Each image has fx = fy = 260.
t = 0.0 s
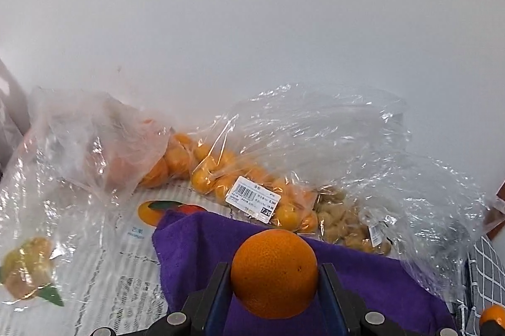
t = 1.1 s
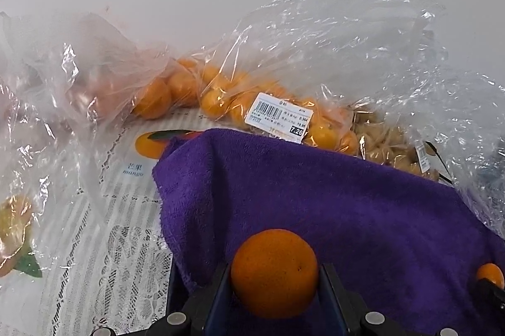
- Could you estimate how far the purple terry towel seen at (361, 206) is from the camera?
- 21.2 centimetres
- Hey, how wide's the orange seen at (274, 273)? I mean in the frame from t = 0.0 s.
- 3.9 centimetres
